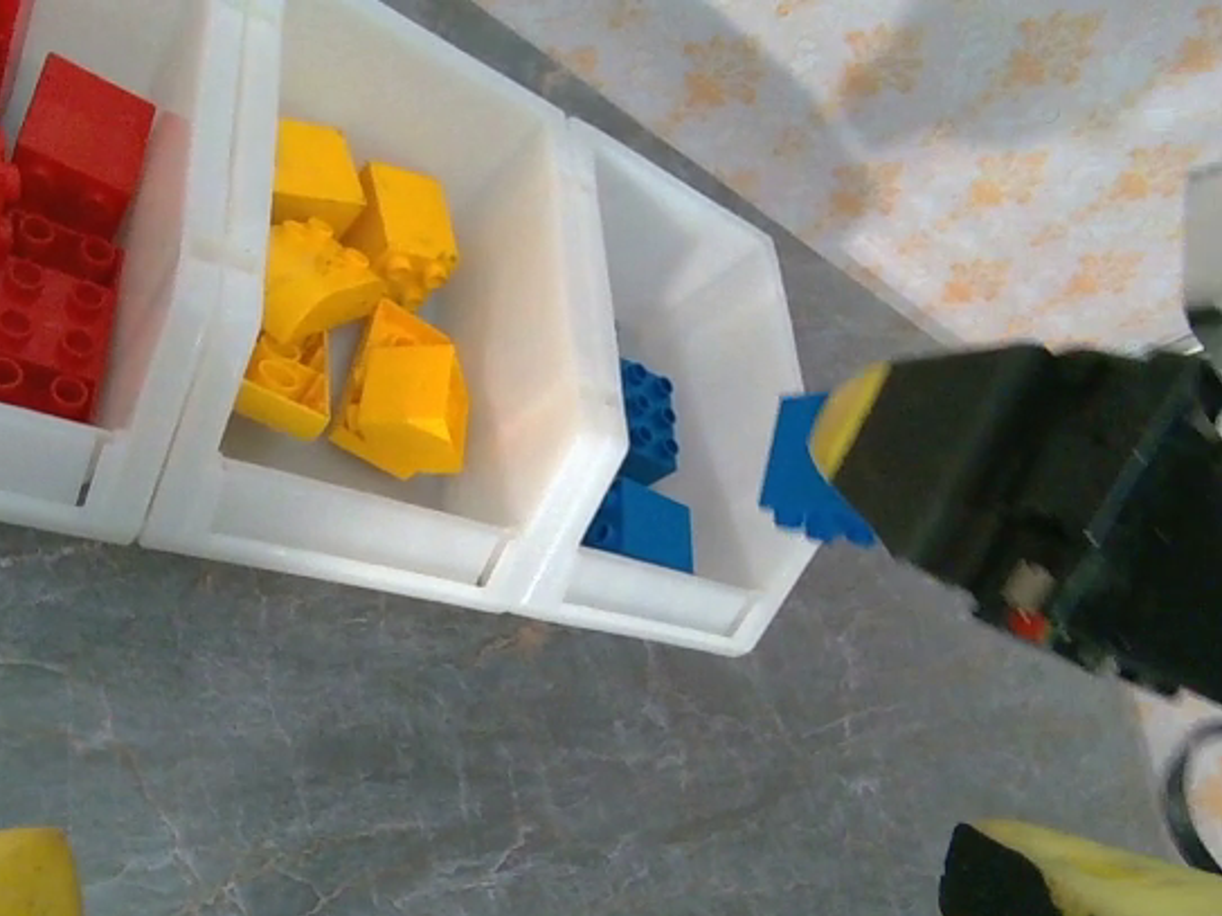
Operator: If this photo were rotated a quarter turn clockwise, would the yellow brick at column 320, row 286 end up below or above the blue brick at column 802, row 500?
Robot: Above.
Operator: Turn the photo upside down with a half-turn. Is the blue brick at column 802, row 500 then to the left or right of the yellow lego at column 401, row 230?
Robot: Left.
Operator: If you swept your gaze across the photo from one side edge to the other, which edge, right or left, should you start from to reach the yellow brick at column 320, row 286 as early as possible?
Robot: Left.
